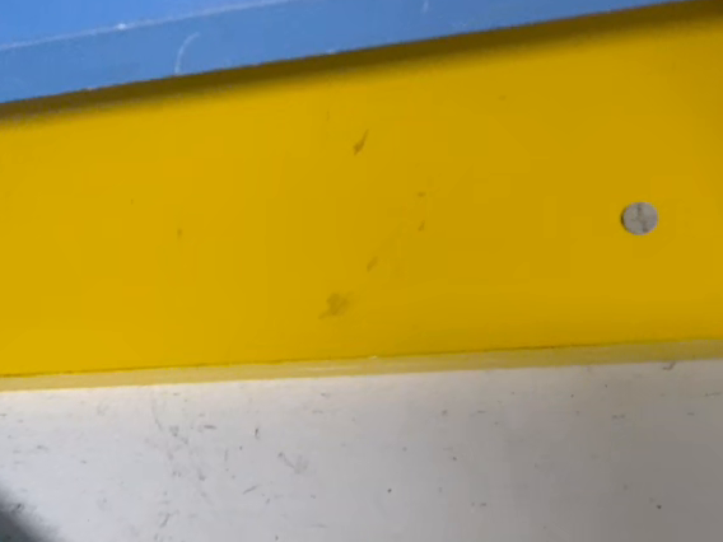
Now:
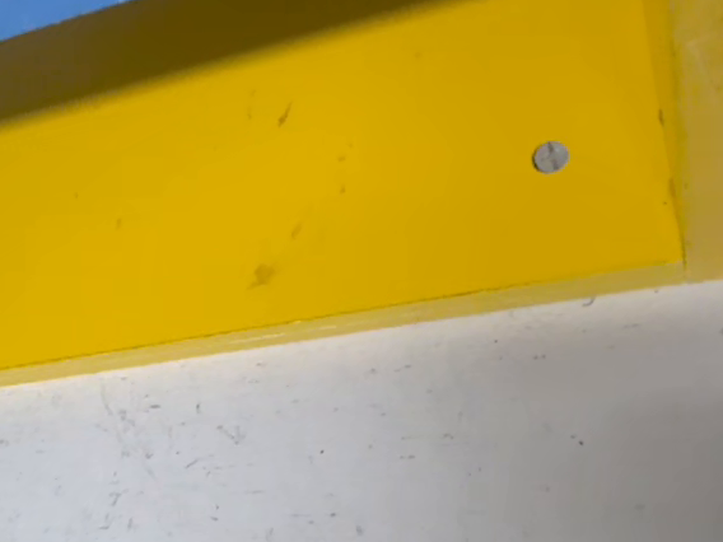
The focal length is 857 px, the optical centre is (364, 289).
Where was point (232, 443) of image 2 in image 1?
[293, 472]
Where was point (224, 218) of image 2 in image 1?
[294, 241]
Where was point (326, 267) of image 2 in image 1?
[403, 304]
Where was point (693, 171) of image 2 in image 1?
out of view
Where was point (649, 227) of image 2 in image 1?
out of view
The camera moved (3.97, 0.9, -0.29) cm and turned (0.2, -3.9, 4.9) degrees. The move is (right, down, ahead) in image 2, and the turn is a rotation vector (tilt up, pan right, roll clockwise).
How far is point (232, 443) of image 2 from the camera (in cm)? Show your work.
Same point in image 1: (293, 472)
Lens distortion: small, but non-square pixels can throw off triangulation
Depth by eye ≈ 25.3 cm
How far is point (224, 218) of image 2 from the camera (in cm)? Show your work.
Same point in image 1: (294, 241)
Lens distortion: small
Corrected for the turn = (294, 241) rotated by (-0.2, 3.9, -4.9) degrees = (349, 248)
Disparity in x = 349 - 224 = 125 px
Pixels from centre = 349 - 364 = -15 px
Depth = (focal length · move right - pixels from centre · move ahead) / disparity = (857 · 3.97 - (-15) · (-0.29)) / 125 = (3402.29 - 4.35) / 125 = 3397.94 / 125 = 27.2 cm
